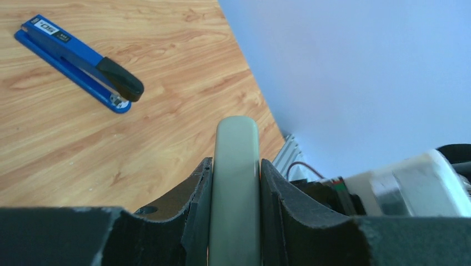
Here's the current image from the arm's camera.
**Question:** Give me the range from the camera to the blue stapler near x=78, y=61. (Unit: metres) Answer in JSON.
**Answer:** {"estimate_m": 0.305}

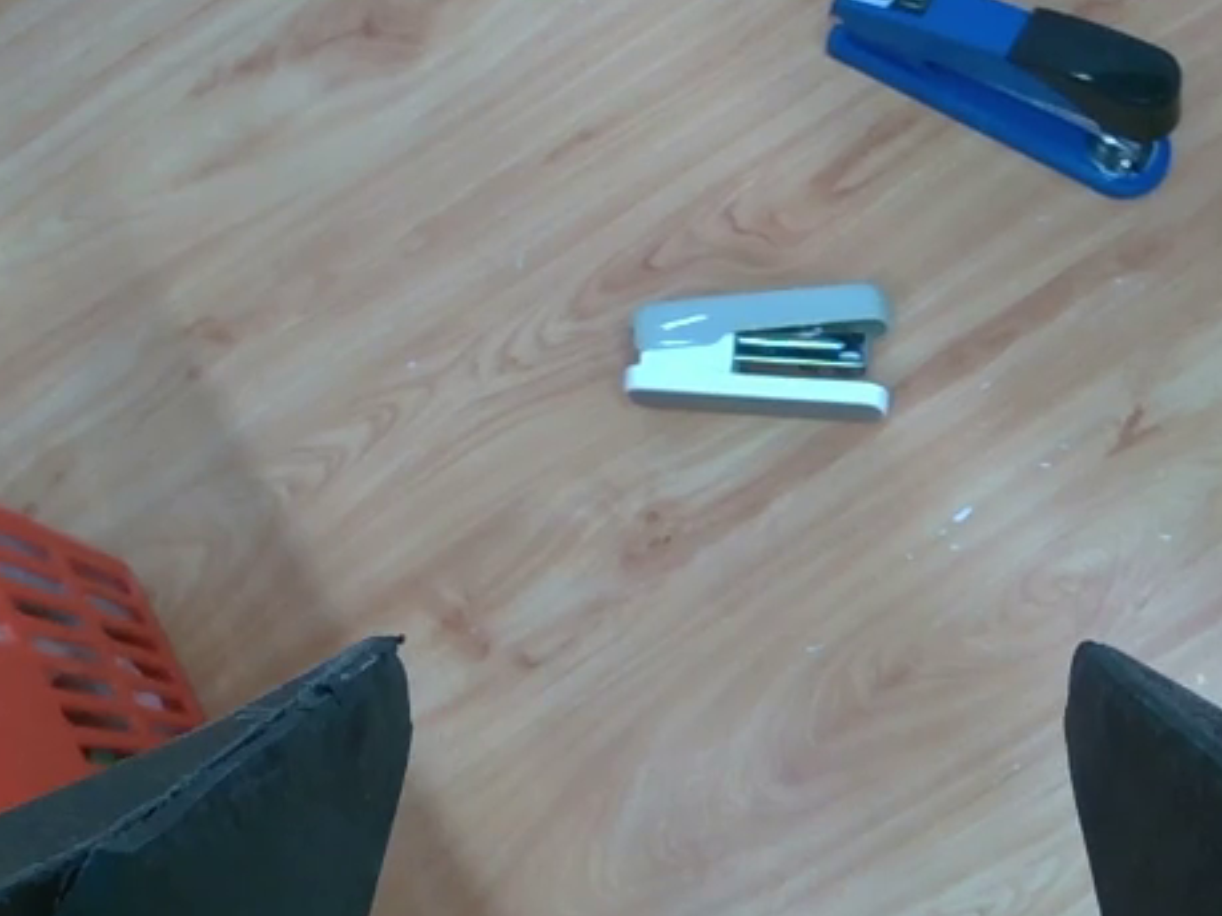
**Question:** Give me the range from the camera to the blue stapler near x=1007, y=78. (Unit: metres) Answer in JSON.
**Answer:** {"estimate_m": 0.451}

